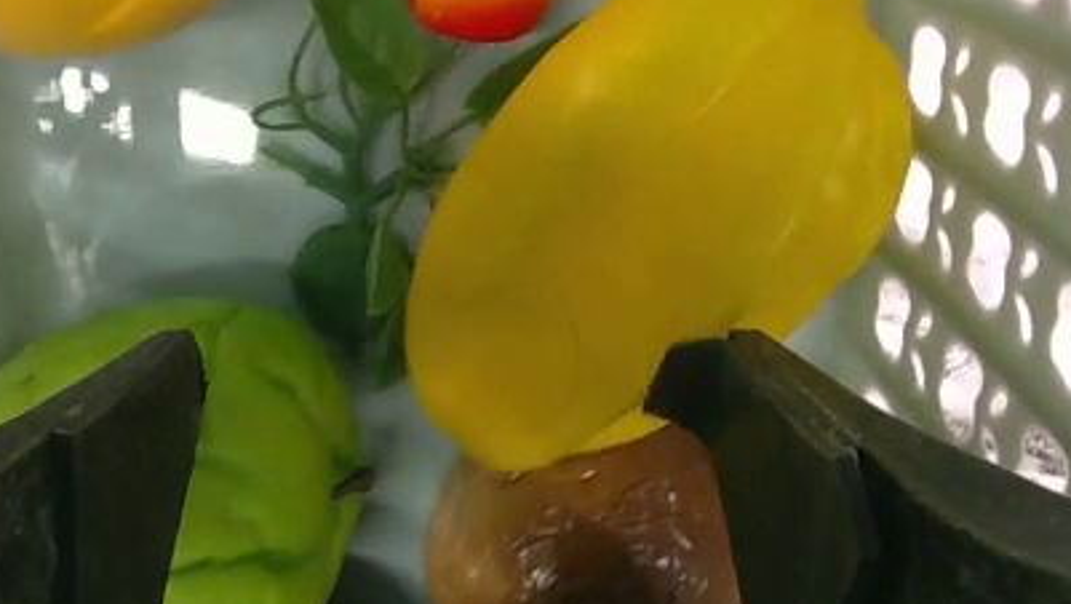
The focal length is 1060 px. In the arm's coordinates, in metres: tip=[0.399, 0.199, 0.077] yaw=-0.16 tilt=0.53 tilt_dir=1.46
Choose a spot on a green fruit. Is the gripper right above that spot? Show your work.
Green fruit: pixel (284, 469)
Spot straight below the gripper: (456, 296)
Offset right in the image ≈ -0.027 m
Offset up in the image ≈ -0.026 m
Image right, in the arm's axes = (cos(yaw), sin(yaw)) = (cos(-0.16), sin(-0.16)) = (0.987, -0.159)
Image up, in the arm's axes = (-sin(yaw), cos(yaw)) = (0.159, 0.987)
Move = offset right × image right + offset up × image up = -0.027 × (0.987, -0.159) + (-0.026) × (0.159, 0.987) = (-0.031, -0.021) m
New position = tip + move = (0.399, 0.199) + (-0.031, -0.021) = (0.368, 0.178) m
Length of the move = √((-0.031)² + (-0.021)²) = 0.037 m
Lined up (within 0.02 m)? 0.037 ≥ 0.02, so no
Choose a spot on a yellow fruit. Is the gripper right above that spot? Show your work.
Yellow fruit: pixel (687, 175)
Spot straight below the gripper: (456, 296)
Offset right in the image ≈ 0.035 m
Offset up in the image ≈ 0.022 m
Image right, in the arm's axes = (cos(yaw), sin(yaw)) = (cos(-0.16), sin(-0.16)) = (0.987, -0.159)
Image up, in the arm's axes = (-sin(yaw), cos(yaw)) = (0.159, 0.987)
Move = offset right × image right + offset up × image up = 0.035 × (0.987, -0.159) + 0.022 × (0.159, 0.987) = (0.038, 0.016) m
New position = tip + move = (0.399, 0.199) + (0.038, 0.016) = (0.437, 0.215) m
Length of the move = √(0.038² + 0.016²) = 0.041 m
Lined up (within 0.02 m)? 0.041 ≥ 0.02, so no
